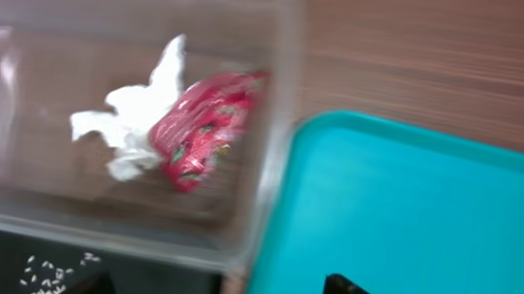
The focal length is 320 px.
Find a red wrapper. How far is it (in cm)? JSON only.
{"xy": [201, 125], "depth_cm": 23.3}
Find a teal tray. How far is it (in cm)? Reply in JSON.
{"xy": [399, 216], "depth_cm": 28.5}
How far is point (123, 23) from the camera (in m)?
0.268
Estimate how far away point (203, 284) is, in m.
0.294
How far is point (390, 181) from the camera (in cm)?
28.5
